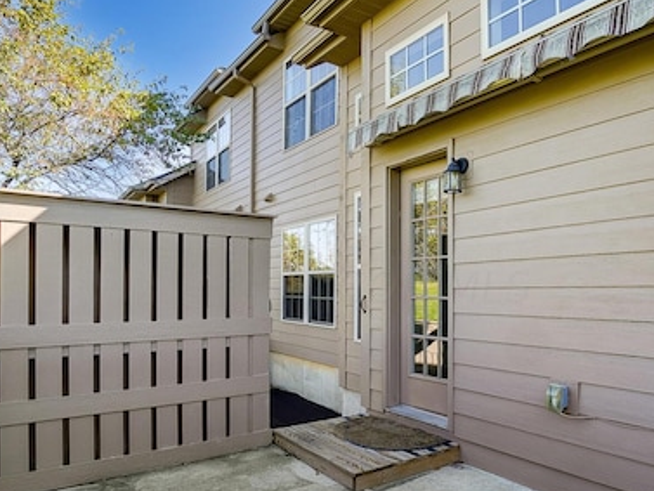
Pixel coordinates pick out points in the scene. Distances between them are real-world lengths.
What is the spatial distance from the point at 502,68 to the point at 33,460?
399 centimetres

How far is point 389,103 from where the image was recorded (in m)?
4.70

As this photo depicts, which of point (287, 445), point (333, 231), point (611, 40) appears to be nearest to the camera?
point (611, 40)

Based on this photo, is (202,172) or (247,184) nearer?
(247,184)

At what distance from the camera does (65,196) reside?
379 centimetres

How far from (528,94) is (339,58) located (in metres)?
3.36

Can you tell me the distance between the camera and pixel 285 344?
7.60 metres

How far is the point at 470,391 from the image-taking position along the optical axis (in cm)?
358

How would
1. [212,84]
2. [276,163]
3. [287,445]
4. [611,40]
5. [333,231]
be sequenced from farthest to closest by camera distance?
1. [212,84]
2. [276,163]
3. [333,231]
4. [287,445]
5. [611,40]

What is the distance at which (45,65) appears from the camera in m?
9.97

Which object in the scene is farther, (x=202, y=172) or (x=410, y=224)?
(x=202, y=172)

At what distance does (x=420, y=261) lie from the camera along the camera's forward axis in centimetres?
445

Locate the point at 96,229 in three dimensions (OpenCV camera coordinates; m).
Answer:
(-1.57, -0.09, 3.86)

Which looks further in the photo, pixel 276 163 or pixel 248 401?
pixel 276 163

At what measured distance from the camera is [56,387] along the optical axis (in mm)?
3658

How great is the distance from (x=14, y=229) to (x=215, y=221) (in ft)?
4.16

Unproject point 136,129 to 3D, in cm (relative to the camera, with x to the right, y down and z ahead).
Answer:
(-384, -237, 1151)

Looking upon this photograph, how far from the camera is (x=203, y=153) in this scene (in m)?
11.8

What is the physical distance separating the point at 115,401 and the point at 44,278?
966mm

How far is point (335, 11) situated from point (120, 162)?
7.99 m

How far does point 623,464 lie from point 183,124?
10.9 m

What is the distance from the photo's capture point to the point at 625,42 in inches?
103

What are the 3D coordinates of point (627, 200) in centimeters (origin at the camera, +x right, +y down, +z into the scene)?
(171, -26, 259)
